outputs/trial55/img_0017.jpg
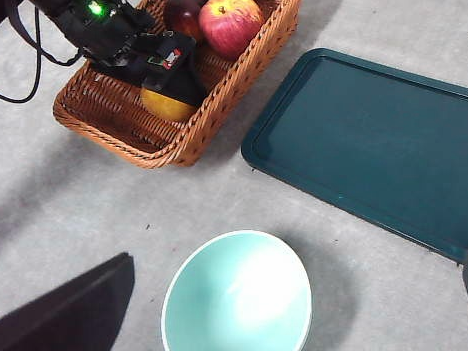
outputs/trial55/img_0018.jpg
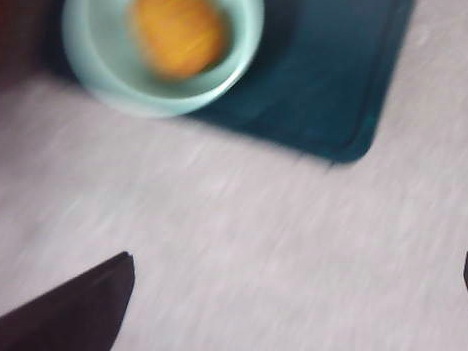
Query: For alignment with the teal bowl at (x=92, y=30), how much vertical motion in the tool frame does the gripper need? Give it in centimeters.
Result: Just 4.2 centimetres up.
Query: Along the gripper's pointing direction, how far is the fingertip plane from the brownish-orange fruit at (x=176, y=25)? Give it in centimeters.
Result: Looks like 21.3 centimetres.
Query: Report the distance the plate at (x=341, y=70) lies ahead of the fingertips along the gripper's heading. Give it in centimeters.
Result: 23.4 centimetres or so.
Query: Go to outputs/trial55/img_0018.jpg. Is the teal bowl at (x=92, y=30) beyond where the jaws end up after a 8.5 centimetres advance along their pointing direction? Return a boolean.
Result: True
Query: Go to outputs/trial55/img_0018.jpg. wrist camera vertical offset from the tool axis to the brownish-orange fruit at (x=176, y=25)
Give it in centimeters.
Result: Moving 4.5 centimetres up aligns it.
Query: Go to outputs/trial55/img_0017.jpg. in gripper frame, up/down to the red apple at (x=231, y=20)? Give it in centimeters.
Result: 3.4 centimetres up in the wrist view.
